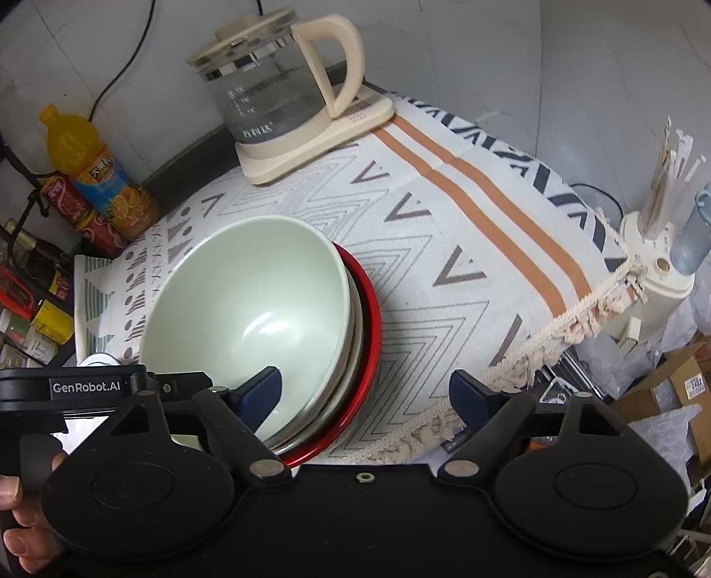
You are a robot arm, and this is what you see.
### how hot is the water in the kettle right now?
can't tell from a photo

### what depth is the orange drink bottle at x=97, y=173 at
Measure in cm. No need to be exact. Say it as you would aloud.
Thirty-four centimetres

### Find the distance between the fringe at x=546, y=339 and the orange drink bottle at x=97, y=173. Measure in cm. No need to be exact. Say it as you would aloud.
Fifty-eight centimetres

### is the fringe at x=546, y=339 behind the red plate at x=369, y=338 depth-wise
Yes

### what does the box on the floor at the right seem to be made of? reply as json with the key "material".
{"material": "cardboard"}

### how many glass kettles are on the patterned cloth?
there's one glass kettle on the cloth.

